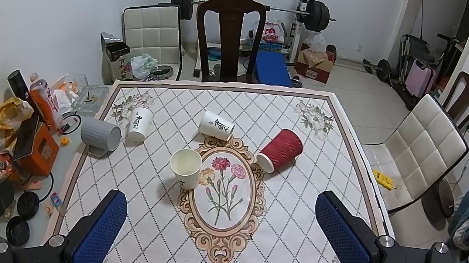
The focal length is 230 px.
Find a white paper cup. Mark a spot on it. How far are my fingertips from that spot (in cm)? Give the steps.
Where the fingertips would meet: at (222, 189), depth ~ 12.9 cm
White paper cup: at (216, 125), depth ~ 64.5 cm
Ahead = object depth - fingertip depth = 64.5 - 12.9 = 51.6 cm
Right of the fingertips ~ -1.3 cm
Down from the fingertips ~ -4.0 cm
Distance = sqrt(ahead**2 + right**2 + down**2) = sqrt(51.6**2 + (-1.3)**2 + (-4.0)**2) = 51.8 cm
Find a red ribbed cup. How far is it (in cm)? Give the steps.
Location: (279, 149)
Edge pixels: (263, 169), (297, 135)
Span in the image = sqrt((297 - 263)**2 + (169 - 135)**2) = 48 px
Real span ~ 13.1 cm
Depth = focal length * real span / span in the image = 230 * 13.1 / 48 = 62.8 cm
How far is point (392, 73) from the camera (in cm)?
243.9
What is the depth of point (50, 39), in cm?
68.6
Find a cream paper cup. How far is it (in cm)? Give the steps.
Location: (186, 168)
Edge pixels: (182, 182), (188, 148)
Span in the image = sqrt((188 - 182)**2 + (182 - 148)**2) = 35 px
Real span ~ 8.2 cm
Depth = focal length * real span / span in the image = 230 * 8.2 / 35 = 53.9 cm
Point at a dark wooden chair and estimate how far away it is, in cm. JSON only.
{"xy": [230, 39], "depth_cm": 135.8}
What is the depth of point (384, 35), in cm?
233.4
